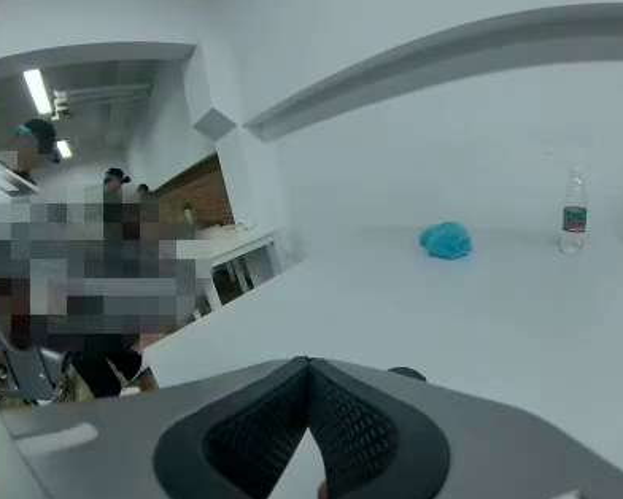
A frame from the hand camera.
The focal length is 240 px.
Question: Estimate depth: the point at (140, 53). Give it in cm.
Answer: ~106.7 centimetres

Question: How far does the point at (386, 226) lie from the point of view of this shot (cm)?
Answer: ~115.5 centimetres

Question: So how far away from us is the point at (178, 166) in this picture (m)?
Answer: ~2.606 metres

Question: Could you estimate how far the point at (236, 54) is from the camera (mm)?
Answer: ~1275 millimetres

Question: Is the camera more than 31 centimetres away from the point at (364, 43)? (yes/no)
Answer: Yes

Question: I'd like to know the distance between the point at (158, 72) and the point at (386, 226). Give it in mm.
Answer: ~3293 millimetres

